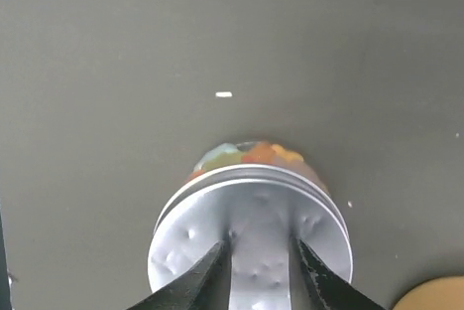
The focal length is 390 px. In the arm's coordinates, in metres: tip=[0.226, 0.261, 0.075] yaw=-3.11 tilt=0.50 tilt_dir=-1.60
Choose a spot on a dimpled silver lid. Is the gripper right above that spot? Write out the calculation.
Dimpled silver lid: at (250, 203)
Spot straight below the gripper: (258, 247)
Gap right in the picture ≈ -0.002 m
Gap up in the picture ≈ 0.018 m
Picture right, in the arm's axes = (cos(yaw), sin(yaw)) = (cos(-3.11), sin(-3.11)) = (-1.000, -0.032)
Picture up, in the arm's axes = (-sin(yaw), cos(yaw)) = (0.032, -1.000)
Move = gap right * picture right + gap up * picture up = -0.002 * (-1.000, -0.032) + 0.018 * (0.032, -1.000) = (0.003, -0.018) m
Target = tip + move = (0.226, 0.261) + (0.003, -0.018) = (0.229, 0.243) m
Distance to move = sqrt(0.003^2 + (-0.018)^2) = 0.018 m
Lined up (within 0.02 m)? 0.018 < 0.02, so yes
